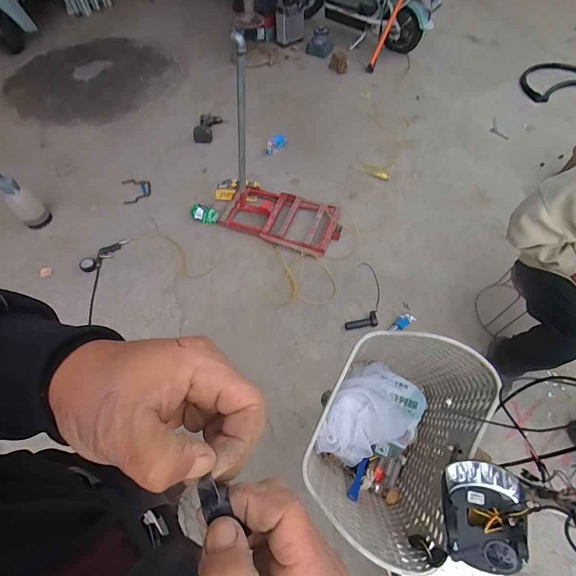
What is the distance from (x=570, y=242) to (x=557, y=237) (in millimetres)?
39

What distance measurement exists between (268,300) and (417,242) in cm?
81.5

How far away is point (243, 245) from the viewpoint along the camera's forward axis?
1683 millimetres

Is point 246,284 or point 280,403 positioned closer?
point 280,403

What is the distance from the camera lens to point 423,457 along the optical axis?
28.19 inches

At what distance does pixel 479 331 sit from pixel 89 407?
1.59 metres

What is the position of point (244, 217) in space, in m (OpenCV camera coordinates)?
(-0.231, -0.368, 1.812)

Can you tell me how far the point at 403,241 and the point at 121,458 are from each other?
5.733 ft

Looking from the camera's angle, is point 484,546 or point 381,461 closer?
point 484,546

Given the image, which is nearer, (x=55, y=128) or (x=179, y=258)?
(x=179, y=258)

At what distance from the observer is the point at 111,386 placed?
169 mm

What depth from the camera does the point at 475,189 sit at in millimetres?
1938

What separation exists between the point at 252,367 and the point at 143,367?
126.6 centimetres

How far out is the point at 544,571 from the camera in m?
1.04

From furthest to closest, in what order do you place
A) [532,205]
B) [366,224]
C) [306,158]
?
[306,158]
[366,224]
[532,205]

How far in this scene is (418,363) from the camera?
71.5 cm

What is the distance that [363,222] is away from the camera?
1777 mm

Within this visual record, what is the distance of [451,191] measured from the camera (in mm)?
1940

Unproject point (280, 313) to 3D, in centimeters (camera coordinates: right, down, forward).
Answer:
(-3.3, 11.7, 156.8)

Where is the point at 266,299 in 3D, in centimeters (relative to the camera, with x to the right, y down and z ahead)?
(-10.1, 5.3, 158.3)

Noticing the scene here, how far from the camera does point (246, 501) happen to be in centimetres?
17.1

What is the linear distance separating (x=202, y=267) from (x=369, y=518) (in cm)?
119.9

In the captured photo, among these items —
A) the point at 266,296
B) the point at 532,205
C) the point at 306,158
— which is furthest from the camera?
the point at 306,158
